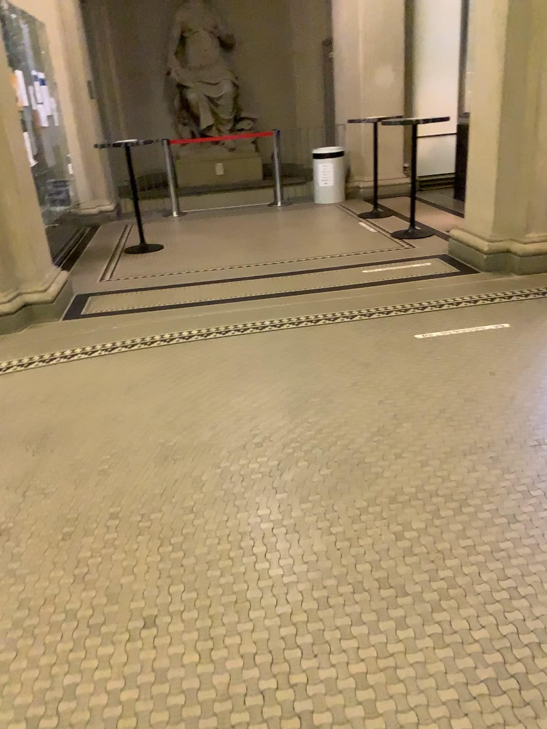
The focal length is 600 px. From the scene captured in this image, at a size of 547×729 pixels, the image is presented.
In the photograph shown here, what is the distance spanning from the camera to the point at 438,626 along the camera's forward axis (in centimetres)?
167

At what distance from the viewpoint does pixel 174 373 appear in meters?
3.46

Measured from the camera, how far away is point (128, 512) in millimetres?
2250

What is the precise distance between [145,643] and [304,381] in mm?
1756

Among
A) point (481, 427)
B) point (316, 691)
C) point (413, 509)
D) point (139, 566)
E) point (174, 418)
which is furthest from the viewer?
point (174, 418)

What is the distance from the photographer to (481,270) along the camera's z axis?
4812mm

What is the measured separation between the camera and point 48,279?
4.57 m

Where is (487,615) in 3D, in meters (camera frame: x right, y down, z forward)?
(0.60, 0.73, 1.70)

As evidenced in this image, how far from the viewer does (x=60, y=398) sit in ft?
10.6

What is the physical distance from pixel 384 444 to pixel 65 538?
1.32 m

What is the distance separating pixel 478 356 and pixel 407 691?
2.18 m

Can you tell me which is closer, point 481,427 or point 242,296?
point 481,427

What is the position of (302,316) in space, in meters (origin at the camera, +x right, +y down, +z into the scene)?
(0.21, -0.28, 4.17)

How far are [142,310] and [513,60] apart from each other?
3245mm

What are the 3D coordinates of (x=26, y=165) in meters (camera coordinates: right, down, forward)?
(-1.78, -1.38, 4.36)

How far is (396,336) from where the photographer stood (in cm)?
374

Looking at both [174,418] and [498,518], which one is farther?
[174,418]

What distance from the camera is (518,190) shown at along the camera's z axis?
15.2 ft

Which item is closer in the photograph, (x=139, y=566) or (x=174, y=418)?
(x=139, y=566)

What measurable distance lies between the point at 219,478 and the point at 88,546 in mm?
570

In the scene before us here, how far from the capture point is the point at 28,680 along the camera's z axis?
1607 millimetres

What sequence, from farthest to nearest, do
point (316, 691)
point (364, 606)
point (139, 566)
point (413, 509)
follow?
point (413, 509), point (139, 566), point (364, 606), point (316, 691)

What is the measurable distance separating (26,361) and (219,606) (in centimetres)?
249
